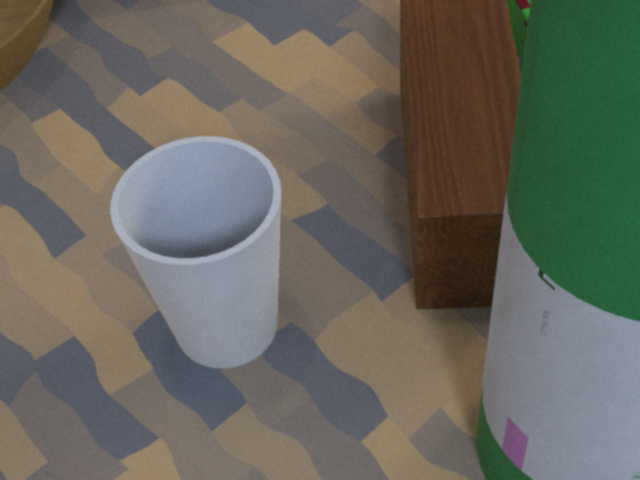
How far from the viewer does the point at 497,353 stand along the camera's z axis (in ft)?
1.118

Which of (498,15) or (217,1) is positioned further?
(217,1)

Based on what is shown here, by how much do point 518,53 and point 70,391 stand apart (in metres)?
0.306

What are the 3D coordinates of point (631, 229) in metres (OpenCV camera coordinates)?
(0.077, -0.003, 0.243)

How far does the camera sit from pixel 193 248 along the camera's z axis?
453 millimetres

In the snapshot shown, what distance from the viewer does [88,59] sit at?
594 mm

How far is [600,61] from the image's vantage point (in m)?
0.217

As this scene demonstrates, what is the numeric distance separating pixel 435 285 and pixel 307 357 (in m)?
0.067

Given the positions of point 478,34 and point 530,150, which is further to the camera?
point 478,34

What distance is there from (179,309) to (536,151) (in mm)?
196

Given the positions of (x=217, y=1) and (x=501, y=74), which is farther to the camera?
(x=217, y=1)

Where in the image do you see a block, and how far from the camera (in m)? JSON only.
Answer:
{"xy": [457, 143], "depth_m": 0.436}

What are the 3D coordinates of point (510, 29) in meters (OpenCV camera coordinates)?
(0.094, -0.103, 0.483)

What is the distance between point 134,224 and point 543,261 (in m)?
0.195

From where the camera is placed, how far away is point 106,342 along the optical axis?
462mm

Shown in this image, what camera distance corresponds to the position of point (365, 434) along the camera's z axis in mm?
423

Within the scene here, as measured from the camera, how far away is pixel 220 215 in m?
0.443

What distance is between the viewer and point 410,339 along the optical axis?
1.485 feet
